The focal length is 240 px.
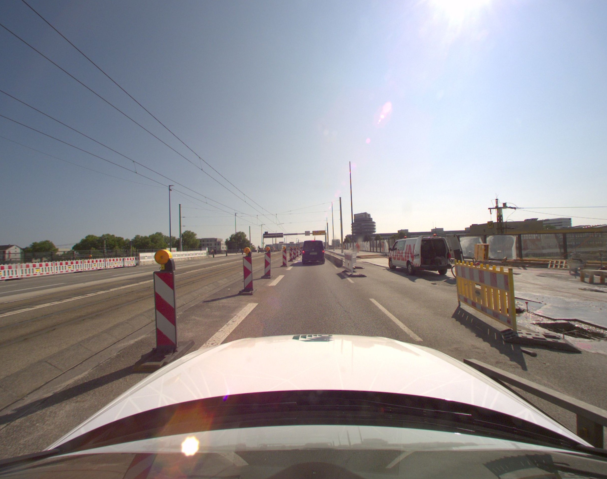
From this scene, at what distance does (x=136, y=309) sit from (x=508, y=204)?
34.5m

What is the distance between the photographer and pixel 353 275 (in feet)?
37.6

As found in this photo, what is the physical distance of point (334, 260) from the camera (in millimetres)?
22266

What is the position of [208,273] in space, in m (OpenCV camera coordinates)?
(-5.07, 1.80, 13.19)

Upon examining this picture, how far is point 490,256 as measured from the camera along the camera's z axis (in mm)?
16960

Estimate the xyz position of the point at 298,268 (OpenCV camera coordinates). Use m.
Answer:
(-0.32, 1.94, 16.34)

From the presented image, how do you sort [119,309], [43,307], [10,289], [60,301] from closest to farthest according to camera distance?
[119,309]
[43,307]
[60,301]
[10,289]

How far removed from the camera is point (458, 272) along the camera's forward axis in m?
5.66

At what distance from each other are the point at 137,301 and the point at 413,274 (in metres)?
11.8

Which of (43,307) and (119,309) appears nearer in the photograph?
(119,309)

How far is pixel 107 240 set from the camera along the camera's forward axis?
56.4 metres

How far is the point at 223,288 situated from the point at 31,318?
4.53 m

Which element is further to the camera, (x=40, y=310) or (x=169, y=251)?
(x=169, y=251)

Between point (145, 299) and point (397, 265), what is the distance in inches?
507

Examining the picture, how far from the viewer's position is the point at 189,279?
423 inches

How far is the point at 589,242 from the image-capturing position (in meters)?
13.0

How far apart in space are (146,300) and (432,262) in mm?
12331

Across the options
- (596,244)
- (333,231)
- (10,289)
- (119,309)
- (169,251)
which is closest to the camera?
(119,309)

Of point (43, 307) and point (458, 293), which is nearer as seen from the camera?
point (458, 293)

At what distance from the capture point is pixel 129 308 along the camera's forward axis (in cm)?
569

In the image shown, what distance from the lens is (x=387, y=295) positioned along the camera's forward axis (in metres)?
7.17

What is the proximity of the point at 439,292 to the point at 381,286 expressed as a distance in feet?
6.09

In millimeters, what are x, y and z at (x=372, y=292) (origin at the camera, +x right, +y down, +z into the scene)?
(2187, 1647, 7652)
